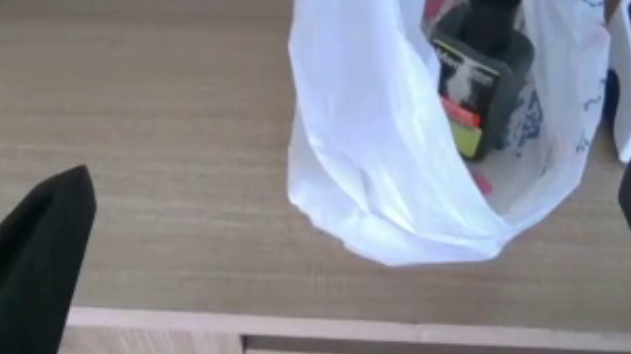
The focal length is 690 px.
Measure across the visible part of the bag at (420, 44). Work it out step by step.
True size ≈ 21.0 cm
Edge pixels: (289, 44), (606, 44)
Size in pixels = 606 − 289 = 317 px
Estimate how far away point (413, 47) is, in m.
0.351
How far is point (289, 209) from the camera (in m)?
0.467
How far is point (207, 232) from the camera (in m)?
0.455
